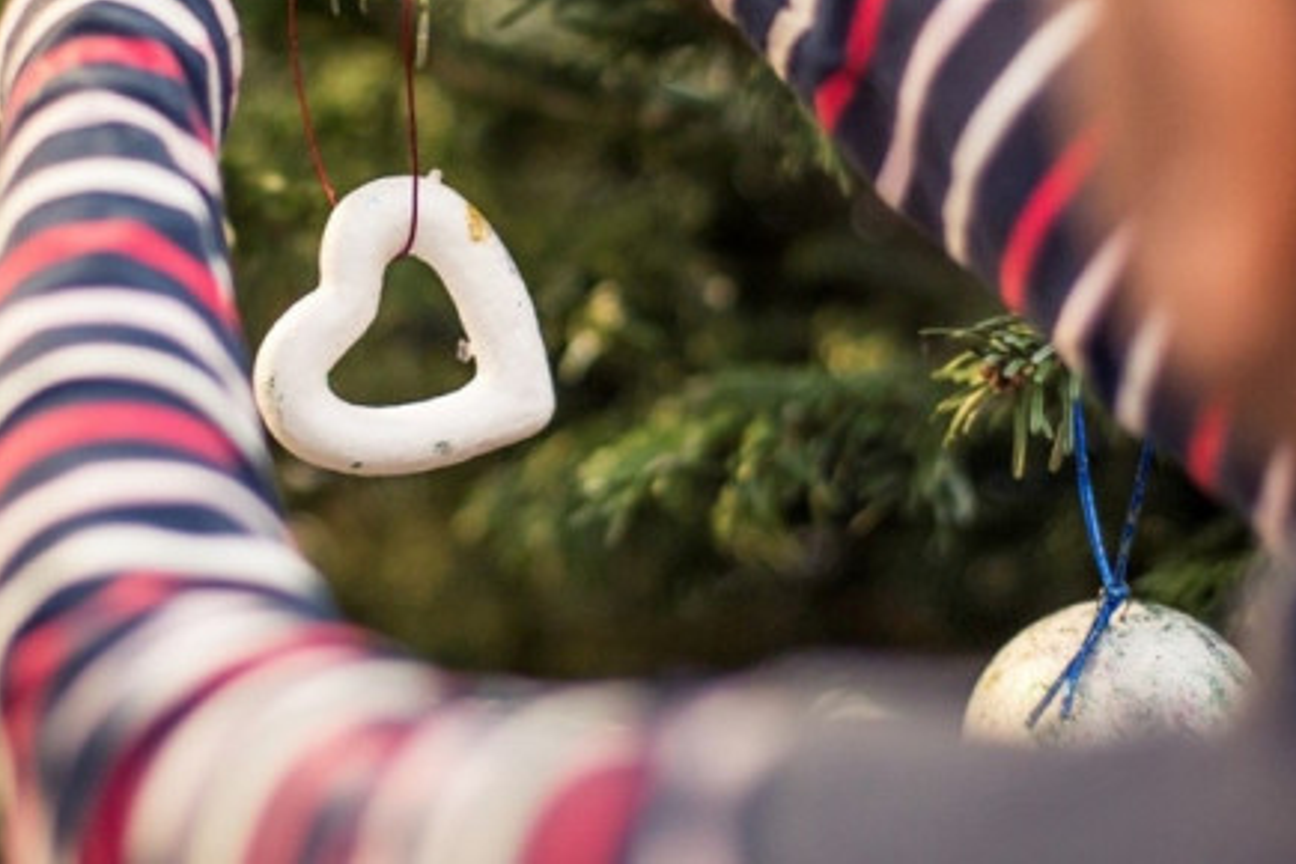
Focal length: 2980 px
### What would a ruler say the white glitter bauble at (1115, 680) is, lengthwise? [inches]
2.2 inches.

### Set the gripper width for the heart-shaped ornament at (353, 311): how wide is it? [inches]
2.6 inches.

